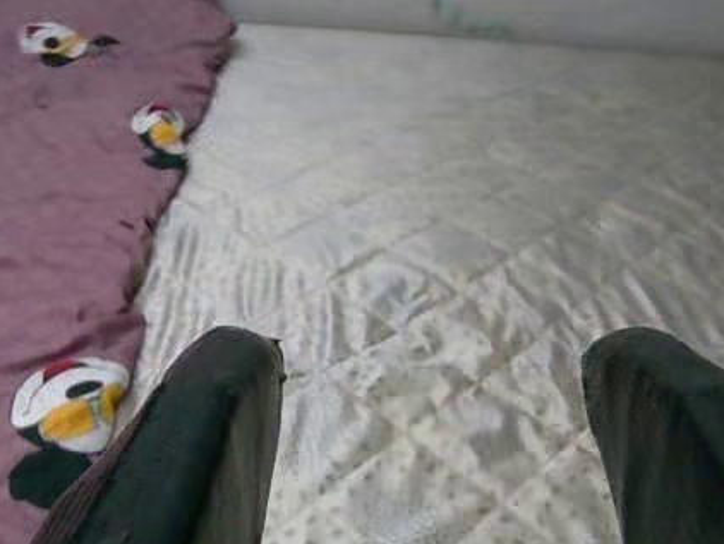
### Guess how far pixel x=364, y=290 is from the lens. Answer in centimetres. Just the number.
69.4

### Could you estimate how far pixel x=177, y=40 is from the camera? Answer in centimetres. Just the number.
107.7

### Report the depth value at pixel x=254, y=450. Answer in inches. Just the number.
3.3

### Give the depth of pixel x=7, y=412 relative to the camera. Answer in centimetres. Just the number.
51.3

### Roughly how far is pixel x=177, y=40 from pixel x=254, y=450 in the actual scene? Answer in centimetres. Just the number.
109.1

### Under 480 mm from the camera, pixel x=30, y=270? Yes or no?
No

